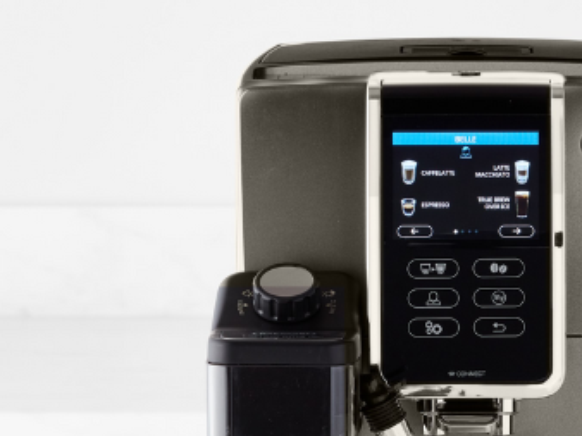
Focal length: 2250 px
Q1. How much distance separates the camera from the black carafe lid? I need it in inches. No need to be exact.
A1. 42 in

